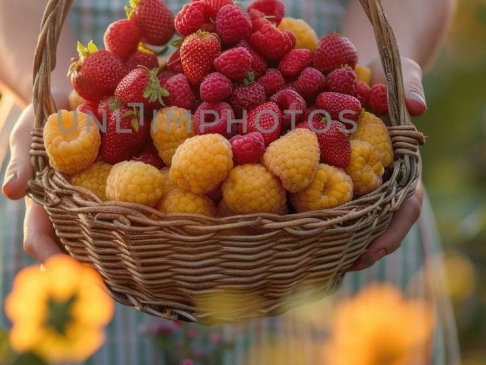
width of the yellow raspberry at pixel (202, 163)? Measure in inches. Number only. -> 1.7
Depth reading at the yellow raspberry at pixel (202, 163)? Measure in inches. Number only. -> 35.6
